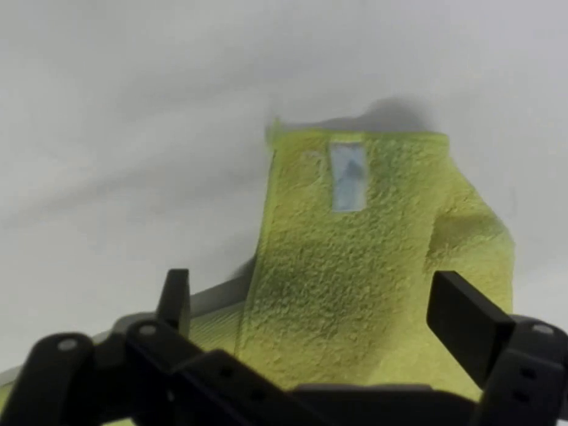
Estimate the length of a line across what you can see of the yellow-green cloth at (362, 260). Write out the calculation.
True size ~ 15.1 cm
Edges: (256, 255), (511, 268)
Size in the image = sqrt((511 - 256)**2 + (268 - 255)**2) = 255 px
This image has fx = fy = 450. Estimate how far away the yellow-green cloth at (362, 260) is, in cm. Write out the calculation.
Depth = focal length * true size / size in the image = 450 * 15.1 / 255 = 26.6 cm
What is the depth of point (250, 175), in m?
0.25
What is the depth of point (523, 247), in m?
0.28
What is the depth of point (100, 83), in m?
0.23
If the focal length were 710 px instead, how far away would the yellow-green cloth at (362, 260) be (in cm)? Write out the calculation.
Depth = focal length * true size / size in the image = 710 * 15.1 / 255 = 42.0 cm
